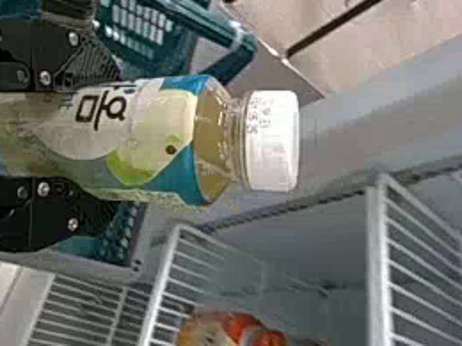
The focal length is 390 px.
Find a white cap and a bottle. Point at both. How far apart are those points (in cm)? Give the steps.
White cap: pixel (270, 125), depth ≈ 14.2 cm
Bottle: pixel (153, 141), depth ≈ 13.7 cm
Difference across the image ≈ 4.2 cm
Depth difference = 14.2 - 13.7 = 0.5 cm
Straight-line distance = sqrt(difference across the image^2 + depth difference^2) = sqrt(4.2^2 + 0.5^2) = 4.2 cm
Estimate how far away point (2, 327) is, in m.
0.713
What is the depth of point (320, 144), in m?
0.326
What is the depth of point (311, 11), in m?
1.560
